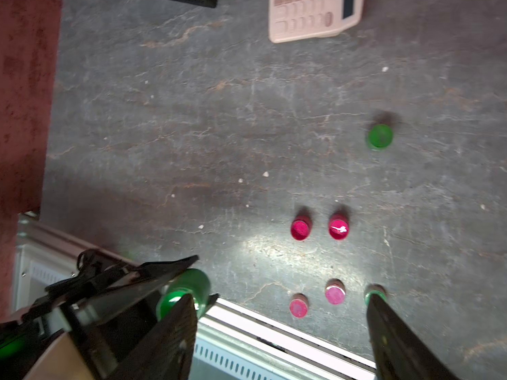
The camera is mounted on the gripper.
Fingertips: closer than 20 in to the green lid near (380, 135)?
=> yep
